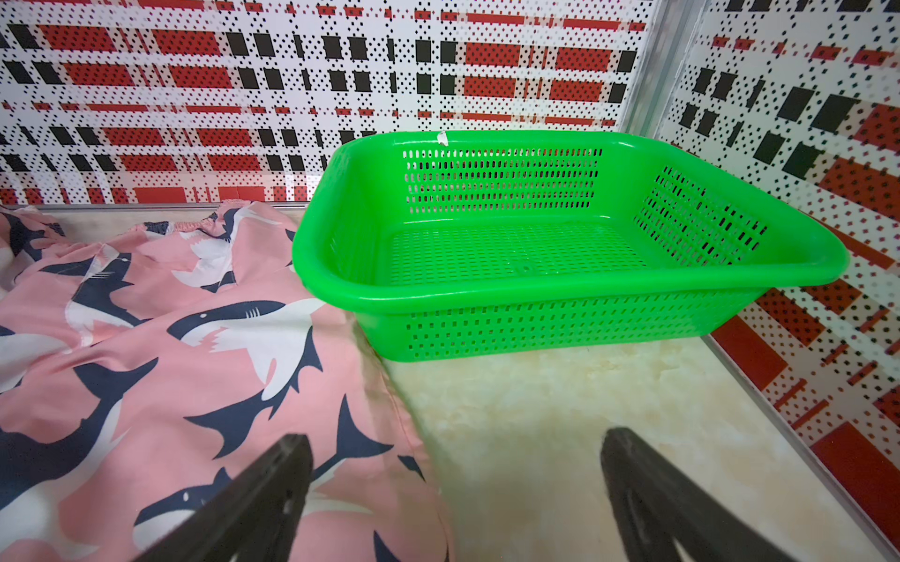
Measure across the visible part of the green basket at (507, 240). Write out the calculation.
Physical size ≈ 37.4 cm
Edges: (293, 256), (801, 212)
Size in the image = √((801 - 293)² + (256 - 212)²) = 510 px
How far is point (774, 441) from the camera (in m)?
0.22
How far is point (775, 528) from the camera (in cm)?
18.2
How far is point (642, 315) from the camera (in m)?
0.24
